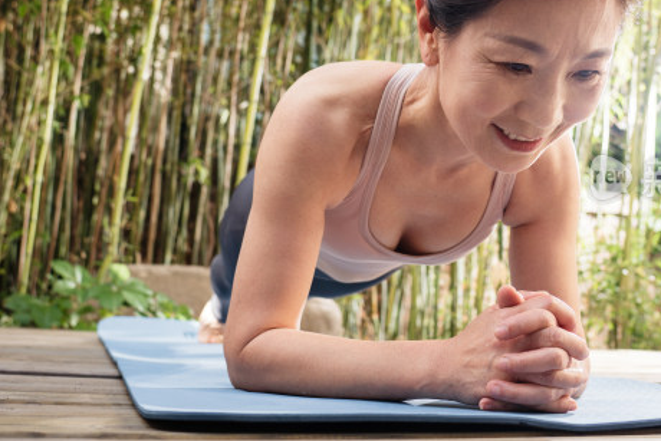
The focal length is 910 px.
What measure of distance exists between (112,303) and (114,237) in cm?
37

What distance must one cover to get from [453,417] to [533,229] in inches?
22.1

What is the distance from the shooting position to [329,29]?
4247 millimetres

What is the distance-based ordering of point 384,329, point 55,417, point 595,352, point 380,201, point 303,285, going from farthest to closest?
point 384,329 > point 595,352 > point 380,201 > point 303,285 > point 55,417

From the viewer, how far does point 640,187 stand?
4196 mm

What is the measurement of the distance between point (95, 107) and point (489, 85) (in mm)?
2944

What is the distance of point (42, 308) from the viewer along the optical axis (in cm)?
322

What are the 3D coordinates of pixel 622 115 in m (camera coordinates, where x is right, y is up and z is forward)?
(1.61, 0.58, 5.00)

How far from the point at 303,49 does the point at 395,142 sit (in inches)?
113

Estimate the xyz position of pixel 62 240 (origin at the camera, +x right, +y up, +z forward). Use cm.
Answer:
(-113, -8, 387)

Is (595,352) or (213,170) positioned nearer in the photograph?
(595,352)

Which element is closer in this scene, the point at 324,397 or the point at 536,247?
the point at 324,397

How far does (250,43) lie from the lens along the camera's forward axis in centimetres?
424

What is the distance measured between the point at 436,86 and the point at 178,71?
2.83 m

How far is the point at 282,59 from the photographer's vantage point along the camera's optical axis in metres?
4.29

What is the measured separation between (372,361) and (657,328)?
330cm

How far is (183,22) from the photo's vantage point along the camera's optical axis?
13.3 feet

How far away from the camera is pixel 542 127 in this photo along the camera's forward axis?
49.0 inches

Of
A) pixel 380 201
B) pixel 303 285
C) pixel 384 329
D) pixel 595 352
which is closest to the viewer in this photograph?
pixel 303 285

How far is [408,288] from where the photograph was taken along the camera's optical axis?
3994 millimetres

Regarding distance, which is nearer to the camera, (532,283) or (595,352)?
(532,283)

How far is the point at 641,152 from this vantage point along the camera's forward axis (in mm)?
4212

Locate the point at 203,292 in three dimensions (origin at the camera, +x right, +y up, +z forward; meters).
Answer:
(-0.55, -0.31, 3.93)
